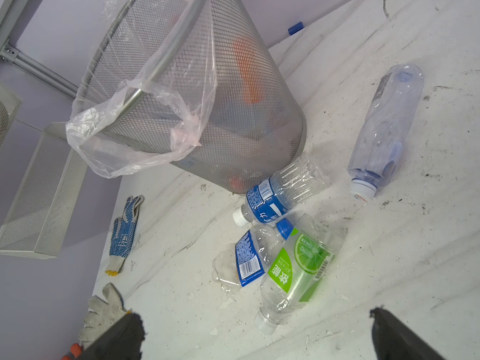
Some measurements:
longest dimension the pale bluish bottle at pixel x=378, y=149
=> 19 centimetres
How far off is the pale bluish bottle at pixel x=378, y=149 from whoever took this picture?
=> 32 centimetres
Estimate how far from the lens the white cap at pixel x=363, y=190 is.
=> 32 centimetres
How far is the blue-dotted glove from me, looking through this camera?
=> 69 centimetres
